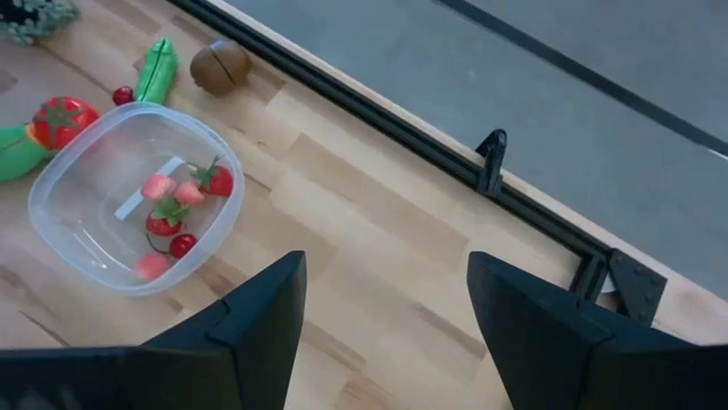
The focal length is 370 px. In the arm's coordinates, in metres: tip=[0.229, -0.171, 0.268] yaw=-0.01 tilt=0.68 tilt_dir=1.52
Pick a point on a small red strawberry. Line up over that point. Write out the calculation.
Small red strawberry: pixel (213, 177)
Going straight down, the gripper lands at: (362, 311)
Offset right in the picture ≈ -0.151 m
Offset up in the picture ≈ 0.125 m
Picture right, in the arm's axes = (cos(yaw), sin(yaw)) = (cos(-0.01), sin(-0.01)) = (1.000, -0.010)
Picture up, in the arm's axes = (-sin(yaw), cos(yaw)) = (0.010, 1.000)
Move = offset right × picture right + offset up × picture up = -0.151 × (1.000, -0.010) + 0.125 × (0.010, 1.000) = (-0.150, 0.127) m
New position = tip + move = (0.229, -0.171) + (-0.150, 0.127) = (0.079, -0.044) m
Length of the move = √((-0.150)² + 0.127²) = 0.197 m
Lined up before moving (within 0.02 m)? 0.197 ≥ 0.02, so no
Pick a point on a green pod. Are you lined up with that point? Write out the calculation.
Green pod: pixel (157, 72)
Going straight down, the gripper lands at: (362, 311)
Offset right in the picture ≈ -0.229 m
Offset up in the picture ≈ 0.249 m
Picture right, in the arm's axes = (cos(yaw), sin(yaw)) = (cos(-0.01), sin(-0.01)) = (1.000, -0.010)
Picture up, in the arm's axes = (-sin(yaw), cos(yaw)) = (0.010, 1.000)
Move = offset right × picture right + offset up × picture up = -0.229 × (1.000, -0.010) + 0.249 × (0.010, 1.000) = (-0.227, 0.251) m
New position = tip + move = (0.229, -0.171) + (-0.227, 0.251) = (0.002, 0.080) m
Length of the move = √((-0.227)² + 0.251²) = 0.338 m
Lined up (within 0.02 m)? 0.338 ≥ 0.02, so no
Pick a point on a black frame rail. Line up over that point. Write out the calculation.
Black frame rail: pixel (638, 280)
Going straight down, the gripper lands at: (362, 311)
Offset right in the picture ≈ 0.282 m
Offset up in the picture ≈ 0.031 m
Picture right, in the arm's axes = (cos(yaw), sin(yaw)) = (cos(-0.01), sin(-0.01)) = (1.000, -0.010)
Picture up, in the arm's axes = (-sin(yaw), cos(yaw)) = (0.010, 1.000)
Move = offset right × picture right + offset up × picture up = 0.282 × (1.000, -0.010) + 0.031 × (0.010, 1.000) = (0.282, 0.028) m
New position = tip + move = (0.229, -0.171) + (0.282, 0.028) = (0.511, -0.143) m
Length of the move = √(0.282² + 0.028²) = 0.283 m
Lined up before moving (within 0.02 m)? 0.283 ≥ 0.02, so no
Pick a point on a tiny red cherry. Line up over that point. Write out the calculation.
Tiny red cherry: pixel (183, 243)
Going straight down, the gripper lands at: (362, 311)
Offset right in the picture ≈ -0.174 m
Offset up in the picture ≈ 0.059 m
Picture right, in the arm's axes = (cos(yaw), sin(yaw)) = (cos(-0.01), sin(-0.01)) = (1.000, -0.010)
Picture up, in the arm's axes = (-sin(yaw), cos(yaw)) = (0.010, 1.000)
Move = offset right × picture right + offset up × picture up = -0.174 × (1.000, -0.010) + 0.059 × (0.010, 1.000) = (-0.173, 0.061) m
New position = tip + move = (0.229, -0.171) + (-0.173, 0.061) = (0.056, -0.110) m
Length of the move = √((-0.173)² + 0.061²) = 0.183 m
Lined up before moving (within 0.02 m)? 0.183 ≥ 0.02, so no
